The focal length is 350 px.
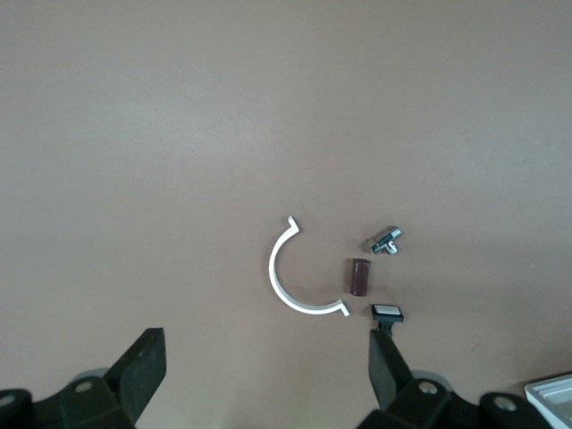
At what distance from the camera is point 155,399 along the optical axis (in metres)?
0.660

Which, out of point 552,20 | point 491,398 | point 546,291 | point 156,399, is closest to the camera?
point 491,398

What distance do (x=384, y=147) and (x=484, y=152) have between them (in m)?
0.169

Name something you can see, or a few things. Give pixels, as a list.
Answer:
- white half-ring [278, 287]

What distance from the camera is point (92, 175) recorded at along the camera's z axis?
612 millimetres

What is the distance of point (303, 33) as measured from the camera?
56.9 cm

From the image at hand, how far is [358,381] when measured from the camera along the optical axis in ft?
2.100

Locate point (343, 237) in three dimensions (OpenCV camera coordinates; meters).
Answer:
(0.096, 0.033, 0.608)

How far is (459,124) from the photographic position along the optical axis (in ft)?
1.894

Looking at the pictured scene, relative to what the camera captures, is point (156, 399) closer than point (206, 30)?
No

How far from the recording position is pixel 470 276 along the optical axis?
0.608 metres

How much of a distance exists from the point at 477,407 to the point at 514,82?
0.625m

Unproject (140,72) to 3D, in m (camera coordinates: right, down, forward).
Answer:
(-0.253, -0.248, 0.587)

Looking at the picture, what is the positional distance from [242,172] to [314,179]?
0.408 feet

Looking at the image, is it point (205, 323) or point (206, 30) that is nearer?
point (206, 30)

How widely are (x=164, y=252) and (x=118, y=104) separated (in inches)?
10.64

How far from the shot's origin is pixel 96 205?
618 millimetres

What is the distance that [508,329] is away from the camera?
0.617 meters
